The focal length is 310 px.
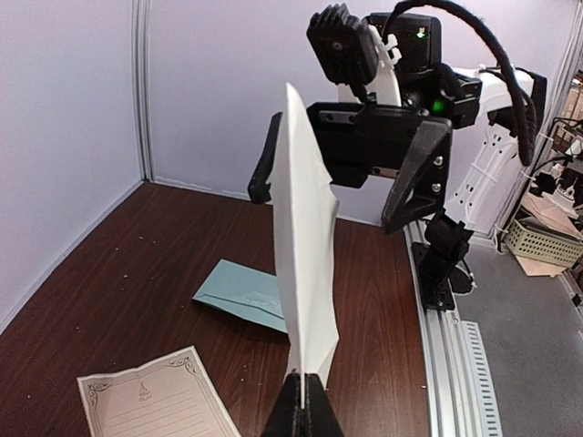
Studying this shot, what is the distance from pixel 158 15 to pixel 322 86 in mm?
448

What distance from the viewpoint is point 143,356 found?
38.3 centimetres

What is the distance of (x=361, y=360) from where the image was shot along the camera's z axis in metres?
0.436

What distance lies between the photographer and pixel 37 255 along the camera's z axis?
17.53 inches

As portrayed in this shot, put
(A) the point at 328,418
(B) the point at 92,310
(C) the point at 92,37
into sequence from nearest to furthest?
1. (A) the point at 328,418
2. (B) the point at 92,310
3. (C) the point at 92,37

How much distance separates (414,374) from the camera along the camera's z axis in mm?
419

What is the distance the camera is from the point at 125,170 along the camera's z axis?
0.714 meters

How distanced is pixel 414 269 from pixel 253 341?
1.229 feet

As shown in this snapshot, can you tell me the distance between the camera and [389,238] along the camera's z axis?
0.705 metres

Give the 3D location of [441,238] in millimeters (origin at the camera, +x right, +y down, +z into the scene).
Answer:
(260, 19, 525)

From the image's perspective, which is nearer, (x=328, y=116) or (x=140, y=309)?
(x=328, y=116)

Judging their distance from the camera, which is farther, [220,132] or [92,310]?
[220,132]

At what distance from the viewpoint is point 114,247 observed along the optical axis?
0.552 meters

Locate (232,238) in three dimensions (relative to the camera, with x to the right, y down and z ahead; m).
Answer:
(-0.140, 0.023, 0.629)

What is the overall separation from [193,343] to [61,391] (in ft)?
0.727

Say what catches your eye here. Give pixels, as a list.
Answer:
- paper (306, 255)

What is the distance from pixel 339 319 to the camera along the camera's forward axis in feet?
1.630

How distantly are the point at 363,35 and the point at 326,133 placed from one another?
9.9 cm
